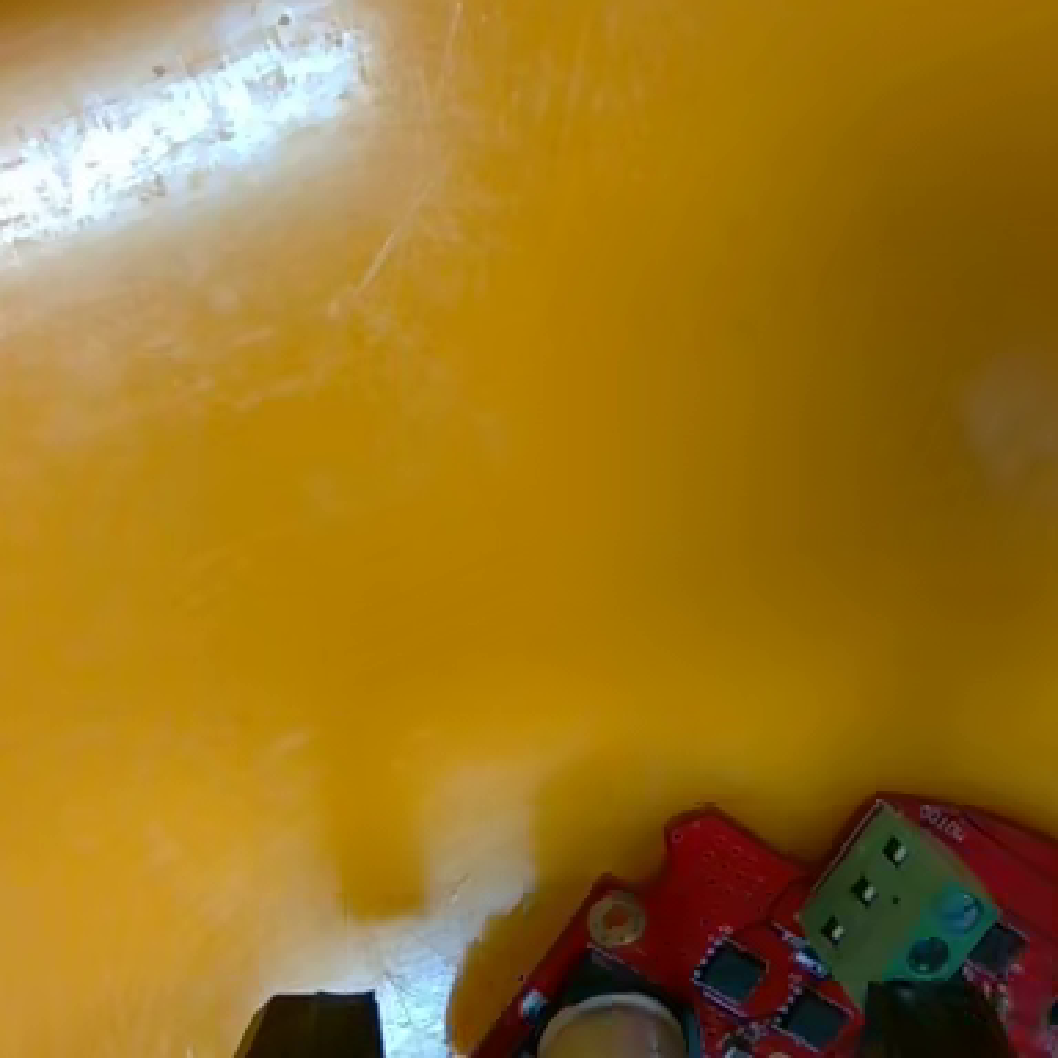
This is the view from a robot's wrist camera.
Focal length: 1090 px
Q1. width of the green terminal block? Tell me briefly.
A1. Best guess: 1.5 cm.

